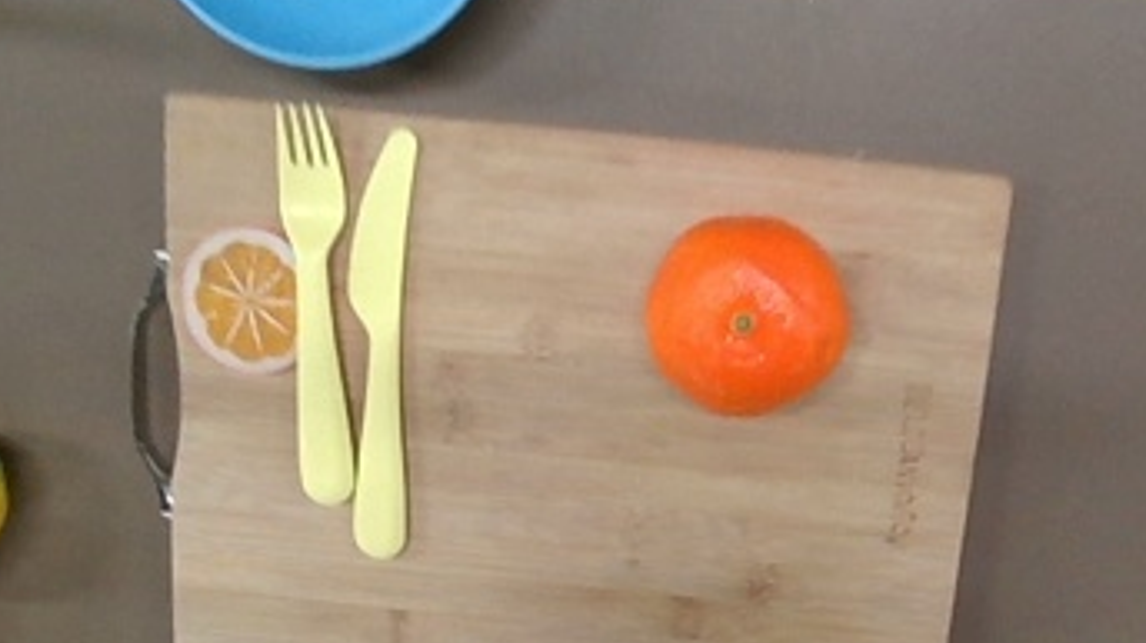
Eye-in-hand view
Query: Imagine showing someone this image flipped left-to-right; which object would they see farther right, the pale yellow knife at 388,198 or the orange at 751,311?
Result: the pale yellow knife
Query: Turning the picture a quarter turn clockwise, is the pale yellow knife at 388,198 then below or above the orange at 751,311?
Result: above
